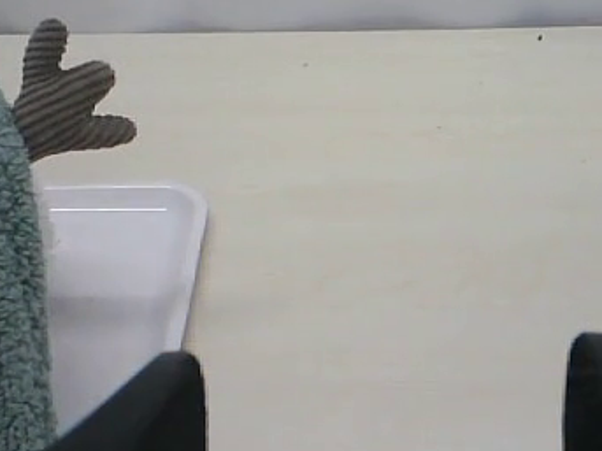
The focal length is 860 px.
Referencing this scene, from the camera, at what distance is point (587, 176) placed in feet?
1.662

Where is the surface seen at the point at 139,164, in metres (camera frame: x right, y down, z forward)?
(-0.098, -0.038, 0.535)

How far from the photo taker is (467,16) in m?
0.699

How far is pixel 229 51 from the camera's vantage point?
0.675 meters

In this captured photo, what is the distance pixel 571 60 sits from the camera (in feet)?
2.104

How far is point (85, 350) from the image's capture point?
1.320ft

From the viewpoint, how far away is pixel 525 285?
1.402ft

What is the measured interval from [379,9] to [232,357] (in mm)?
397

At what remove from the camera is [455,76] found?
627 millimetres

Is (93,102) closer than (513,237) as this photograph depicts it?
Yes

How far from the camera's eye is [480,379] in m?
0.376

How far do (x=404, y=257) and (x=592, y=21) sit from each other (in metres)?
0.360

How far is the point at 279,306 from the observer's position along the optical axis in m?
0.421

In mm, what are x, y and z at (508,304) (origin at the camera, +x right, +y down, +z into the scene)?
(100, 38, 415)

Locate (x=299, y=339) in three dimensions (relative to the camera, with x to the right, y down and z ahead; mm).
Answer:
(-1, 53, 402)

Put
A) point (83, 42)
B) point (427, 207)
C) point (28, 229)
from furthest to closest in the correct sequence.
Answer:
point (83, 42)
point (427, 207)
point (28, 229)

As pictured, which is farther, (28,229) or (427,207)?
(427,207)

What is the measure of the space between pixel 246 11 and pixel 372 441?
448 millimetres

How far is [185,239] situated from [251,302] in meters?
0.064

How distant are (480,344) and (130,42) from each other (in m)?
0.421

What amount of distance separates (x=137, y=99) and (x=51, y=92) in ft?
0.861

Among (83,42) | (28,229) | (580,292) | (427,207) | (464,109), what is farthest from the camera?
(83,42)

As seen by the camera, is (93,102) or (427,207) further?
(427,207)
